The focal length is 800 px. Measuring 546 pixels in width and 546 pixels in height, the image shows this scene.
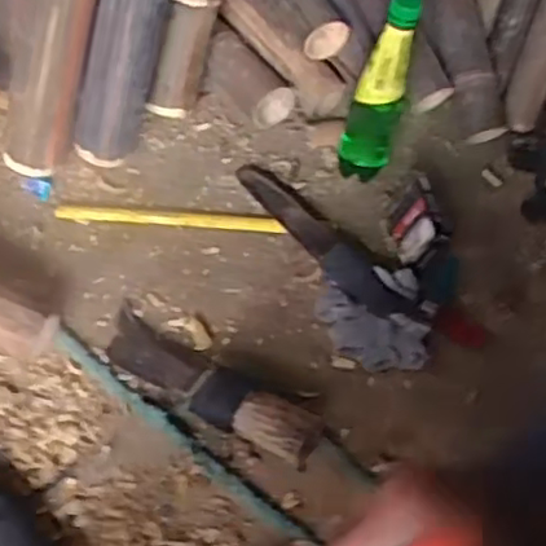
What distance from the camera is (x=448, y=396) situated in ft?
2.489

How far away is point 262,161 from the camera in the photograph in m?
0.924

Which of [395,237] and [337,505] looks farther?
[395,237]

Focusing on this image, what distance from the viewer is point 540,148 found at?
0.971m

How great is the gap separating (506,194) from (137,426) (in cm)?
50.2

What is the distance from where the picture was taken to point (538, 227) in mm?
891

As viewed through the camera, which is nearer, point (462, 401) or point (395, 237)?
point (462, 401)

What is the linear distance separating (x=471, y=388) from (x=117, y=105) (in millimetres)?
460

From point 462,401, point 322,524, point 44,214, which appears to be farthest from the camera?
point 44,214

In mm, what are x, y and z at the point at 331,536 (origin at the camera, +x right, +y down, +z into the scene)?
(49, 217, 666)

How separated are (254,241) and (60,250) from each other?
7.87 inches

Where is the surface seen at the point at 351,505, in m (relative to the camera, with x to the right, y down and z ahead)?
(0.066, 0.197, 0.685)

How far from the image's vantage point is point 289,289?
32.24 inches

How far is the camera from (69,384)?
2.375 feet

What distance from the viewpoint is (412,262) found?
0.828 m

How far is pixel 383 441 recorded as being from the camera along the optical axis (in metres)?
0.750

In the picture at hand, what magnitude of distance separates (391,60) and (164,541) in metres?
0.501

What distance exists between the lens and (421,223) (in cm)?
82.5

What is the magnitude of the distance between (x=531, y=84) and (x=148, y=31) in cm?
47.1

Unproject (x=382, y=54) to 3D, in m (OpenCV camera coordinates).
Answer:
(0.109, -0.217, 0.802)

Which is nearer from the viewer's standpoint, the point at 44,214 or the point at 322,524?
the point at 322,524

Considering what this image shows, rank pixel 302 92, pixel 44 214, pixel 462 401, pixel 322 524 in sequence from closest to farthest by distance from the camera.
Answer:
pixel 322 524 < pixel 462 401 < pixel 44 214 < pixel 302 92

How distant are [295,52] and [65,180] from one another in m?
0.309
